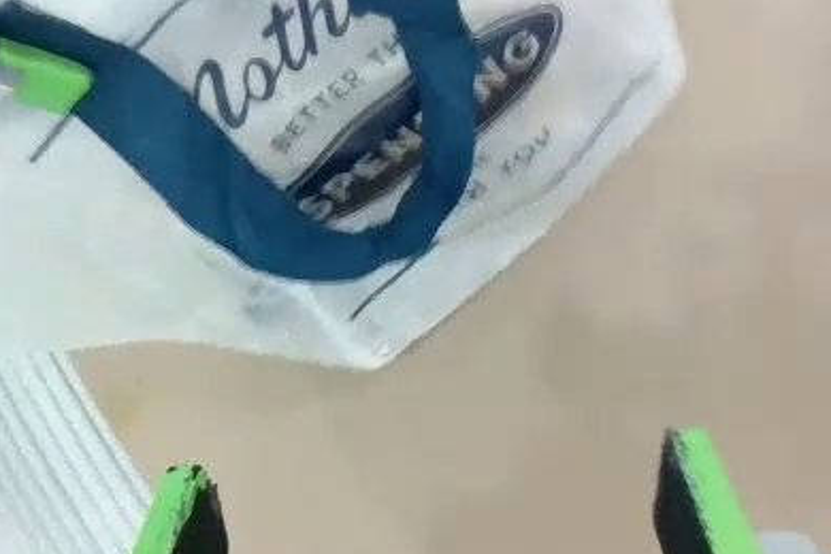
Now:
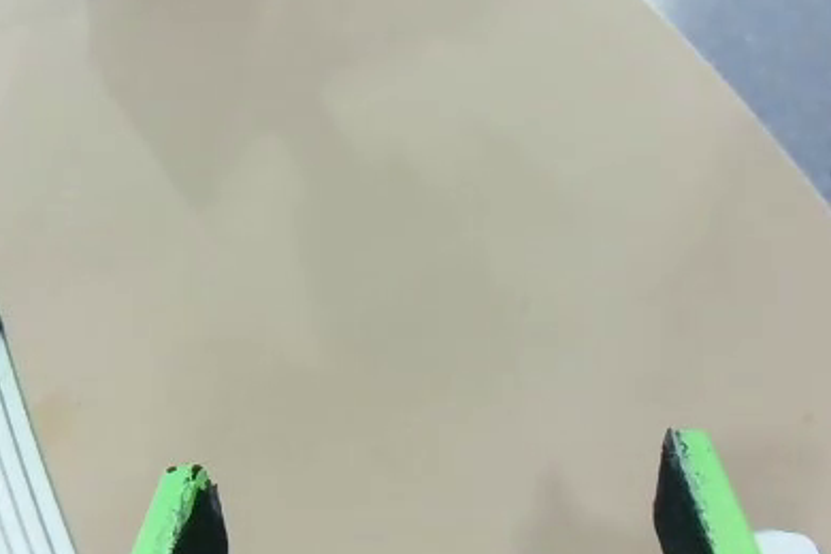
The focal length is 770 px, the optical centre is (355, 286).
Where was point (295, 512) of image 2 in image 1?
[418, 479]
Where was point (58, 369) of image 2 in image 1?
[114, 354]
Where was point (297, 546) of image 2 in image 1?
[427, 516]
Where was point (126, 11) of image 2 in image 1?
out of view
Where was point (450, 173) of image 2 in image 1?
hidden
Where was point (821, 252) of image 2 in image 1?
out of view
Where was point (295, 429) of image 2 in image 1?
[401, 385]
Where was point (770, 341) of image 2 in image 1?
out of view
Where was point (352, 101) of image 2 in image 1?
out of view
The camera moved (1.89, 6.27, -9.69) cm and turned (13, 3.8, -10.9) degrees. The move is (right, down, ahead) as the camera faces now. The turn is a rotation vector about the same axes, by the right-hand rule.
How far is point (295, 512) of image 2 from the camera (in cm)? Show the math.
Same point in image 1: (418, 479)
Lens distortion: small
Without the rotation = (418, 479) rotated by (-13, -3.8, 10.9) degrees = (312, 682)
Parallax in y = 682 - 512 = 170 px
Pixels from centre = 682 - 286 = 396 px
Depth = (focal length · move down - pixels from centre · move ahead) / parallax = (770 · 6.27 - 396 · (-9.69)) / 170 = (4827.9 - (-3837.24)) / 170 = 8665.14 / 170 = 51.0 cm
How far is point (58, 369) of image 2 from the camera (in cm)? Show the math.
Same point in image 1: (114, 354)
Lens distortion: too large to triangulate
Estimated depth ≈ 60.9 cm
